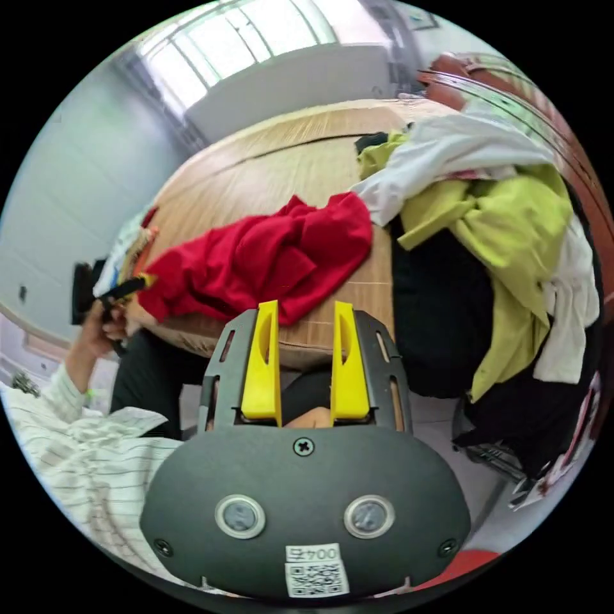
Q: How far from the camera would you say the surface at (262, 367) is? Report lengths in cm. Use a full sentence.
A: From where the picture was taken, the surface at (262, 367) is about 7.4 cm away.
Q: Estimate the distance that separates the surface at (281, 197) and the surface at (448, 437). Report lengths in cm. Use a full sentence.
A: Going straight from the surface at (281, 197) to the surface at (448, 437) covers 109.2 cm.
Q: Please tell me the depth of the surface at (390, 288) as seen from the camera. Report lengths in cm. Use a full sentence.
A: From the viewpoint of this photo, the surface at (390, 288) is 25.9 cm away.
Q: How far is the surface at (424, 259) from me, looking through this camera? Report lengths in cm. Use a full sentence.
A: The surface at (424, 259) has a depth from the camera of 23.8 cm.
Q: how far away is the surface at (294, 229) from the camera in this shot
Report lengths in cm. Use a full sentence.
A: In camera coordinates, the surface at (294, 229) has a depth of 26.5 cm.
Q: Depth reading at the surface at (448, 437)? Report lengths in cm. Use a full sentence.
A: In camera coordinates, the surface at (448, 437) has a depth of 52.1 cm.
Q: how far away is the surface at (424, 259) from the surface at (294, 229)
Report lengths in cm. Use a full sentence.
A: The surface at (294, 229) and the surface at (424, 259) sit about 21.0 cm from each other.
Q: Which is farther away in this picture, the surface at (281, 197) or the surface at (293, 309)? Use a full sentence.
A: Of the surface at (281, 197) and the surface at (293, 309), the camera is farther from the surface at (281, 197).
